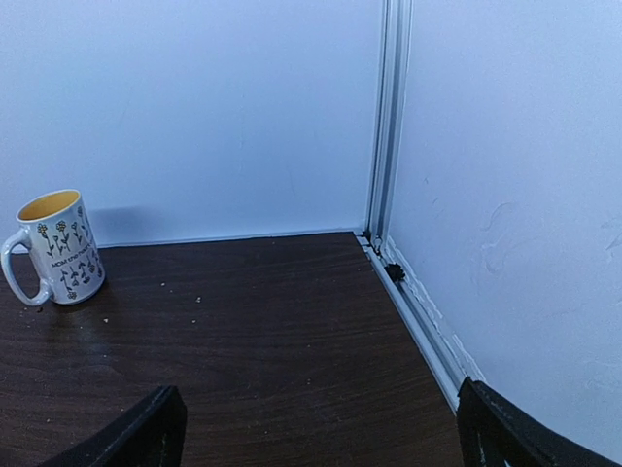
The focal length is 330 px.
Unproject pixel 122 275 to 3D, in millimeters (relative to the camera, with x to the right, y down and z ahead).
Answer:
(-253, 58, 380)

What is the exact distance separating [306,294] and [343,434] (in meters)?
0.18

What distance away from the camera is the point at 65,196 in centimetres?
32.5

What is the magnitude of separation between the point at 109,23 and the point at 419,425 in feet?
1.89

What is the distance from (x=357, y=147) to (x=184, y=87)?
26.4 cm

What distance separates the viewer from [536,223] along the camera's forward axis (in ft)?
0.74

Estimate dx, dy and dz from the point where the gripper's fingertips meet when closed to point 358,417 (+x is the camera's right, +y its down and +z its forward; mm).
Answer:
(33, 96, 144)

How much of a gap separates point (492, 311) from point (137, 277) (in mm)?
415

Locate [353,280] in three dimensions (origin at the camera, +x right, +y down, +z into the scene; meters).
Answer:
(0.046, 0.060, 0.400)

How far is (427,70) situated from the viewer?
14.26 inches

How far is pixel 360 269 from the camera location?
1.375 ft

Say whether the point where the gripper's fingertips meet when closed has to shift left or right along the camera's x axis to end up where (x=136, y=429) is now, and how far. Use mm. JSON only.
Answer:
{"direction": "left", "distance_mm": 47}

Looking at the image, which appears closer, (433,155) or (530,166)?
(530,166)

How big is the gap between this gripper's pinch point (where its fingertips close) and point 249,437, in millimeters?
170

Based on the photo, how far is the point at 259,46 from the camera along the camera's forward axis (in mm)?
387

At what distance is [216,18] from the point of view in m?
0.36

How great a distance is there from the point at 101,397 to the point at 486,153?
0.42m

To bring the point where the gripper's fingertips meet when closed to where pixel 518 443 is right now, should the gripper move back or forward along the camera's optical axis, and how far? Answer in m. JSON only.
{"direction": "back", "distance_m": 0.037}

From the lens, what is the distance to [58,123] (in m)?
0.36

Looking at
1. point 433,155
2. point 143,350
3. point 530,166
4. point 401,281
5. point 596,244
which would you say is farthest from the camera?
point 401,281

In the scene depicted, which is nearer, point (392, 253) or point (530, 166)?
point (530, 166)

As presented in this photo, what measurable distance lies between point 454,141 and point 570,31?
184 millimetres

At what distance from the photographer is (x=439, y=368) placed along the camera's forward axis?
0.28 metres

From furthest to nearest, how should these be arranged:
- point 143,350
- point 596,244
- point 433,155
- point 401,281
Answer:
1. point 401,281
2. point 433,155
3. point 143,350
4. point 596,244

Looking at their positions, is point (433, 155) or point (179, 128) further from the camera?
point (179, 128)

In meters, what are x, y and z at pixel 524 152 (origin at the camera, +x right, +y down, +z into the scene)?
(0.175, -0.066, 0.233)

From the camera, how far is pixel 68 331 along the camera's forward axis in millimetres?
284
